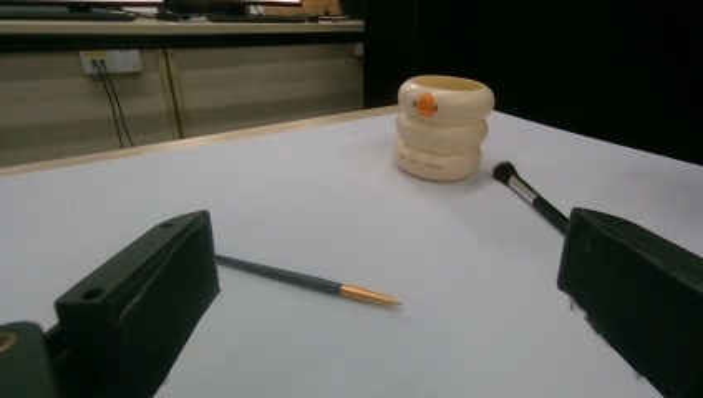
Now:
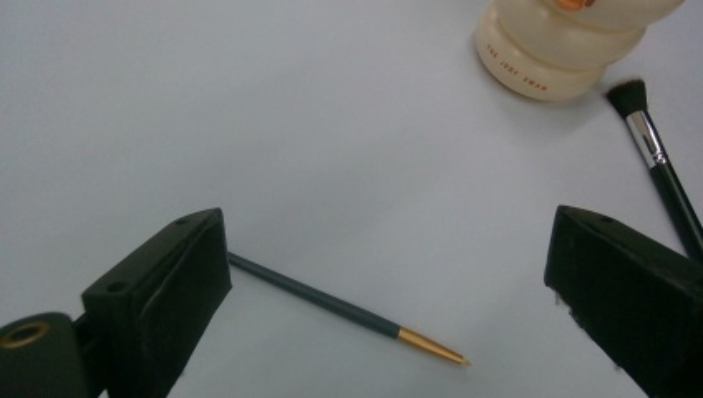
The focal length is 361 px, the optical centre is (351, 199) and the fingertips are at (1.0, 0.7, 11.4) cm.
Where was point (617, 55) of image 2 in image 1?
[479, 139]
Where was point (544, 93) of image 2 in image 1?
[442, 172]
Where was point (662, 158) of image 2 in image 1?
[536, 195]
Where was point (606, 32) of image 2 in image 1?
[460, 125]
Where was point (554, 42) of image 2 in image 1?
[432, 137]
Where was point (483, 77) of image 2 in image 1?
[403, 175]
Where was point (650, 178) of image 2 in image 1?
[533, 208]
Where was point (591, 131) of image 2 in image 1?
[485, 193]
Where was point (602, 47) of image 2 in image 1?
[465, 135]
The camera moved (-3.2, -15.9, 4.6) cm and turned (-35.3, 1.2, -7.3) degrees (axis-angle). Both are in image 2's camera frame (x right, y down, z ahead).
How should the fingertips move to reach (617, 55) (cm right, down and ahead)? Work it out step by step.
Match in image 1: (479, 139)
Lens distortion: small
Without the rotation = (479, 139) rotated by (35.3, -1.2, 7.3) degrees = (541, -128)
Disparity in y = -128 - 55 = -183 px
Pixels from centre = -128 - 199 = -327 px
Depth = (focal length · move down - pixels from centre · move ahead) / disparity = (361 · (-15.9) - (-327) · 4.6) / (-183) = (-5739.9 - (-1504.2)) / (-183) = -4235.7 / (-183) = 23.1 cm
Right of the camera ≈ 17.2 cm
Down from the camera ≈ -9.4 cm
From the fingertips = (right, down, depth) - fingertips = (17.2, -9.4, 23.1) - (1.0, 0.7, 11.4) = (16.2, -10.1, 11.7) cm
Between the fingers? no
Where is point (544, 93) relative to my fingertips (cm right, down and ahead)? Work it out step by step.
Match in image 1: (442, 172)
Lens distortion: small
Without the rotation = (442, 172) rotated by (35.3, -1.2, 7.3) degrees = (478, -80)
Disparity in y = -80 - 93 = -173 px
Pixels from centre = -80 - 199 = -279 px
Depth = (focal length · move down - pixels from centre · move ahead) / disparity = (361 · (-15.9) - (-279) · 4.6) / (-173) = (-5739.9 - (-1283.4)) / (-173) = -4456.5 / (-173) = 25.8 cm
Right of the camera = (x - centre x) · depth / focal length = (544 - 351) · 25.8 / 361 = 13.8 cm
Down from the camera = (y - centre y) · depth / focal length = (93 - 199) · 25.8 / 361 = -7.6 cm
From the fingertips = (right, down, depth) - fingertips = (13.8, -7.6, 25.8) - (1.0, 0.7, 11.4) = (12.8, -8.3, 14.4) cm
Between the fingers? no
